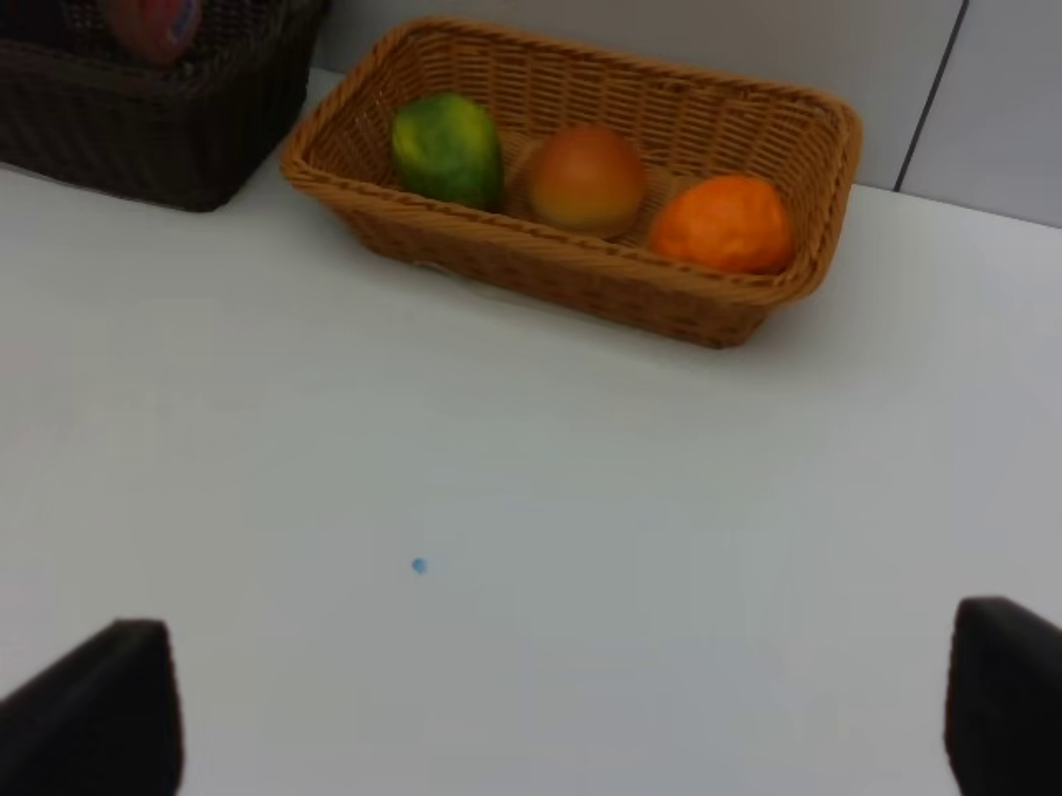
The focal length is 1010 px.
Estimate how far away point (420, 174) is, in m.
0.544
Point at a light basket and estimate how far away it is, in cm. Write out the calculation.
Location: (565, 256)
Endpoints: (318, 106), (838, 238)
Size in pixels = sqrt((838 - 318)**2 + (238 - 106)**2) = 536 px
Physical size ~ 28.1 cm
Distance from the camera = focal length * physical size / size in pixels = 1010 * 28.1 / 536 = 52.9 cm
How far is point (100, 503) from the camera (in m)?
0.448
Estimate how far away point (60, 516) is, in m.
0.442
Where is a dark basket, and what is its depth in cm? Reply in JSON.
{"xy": [158, 140], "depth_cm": 53.5}
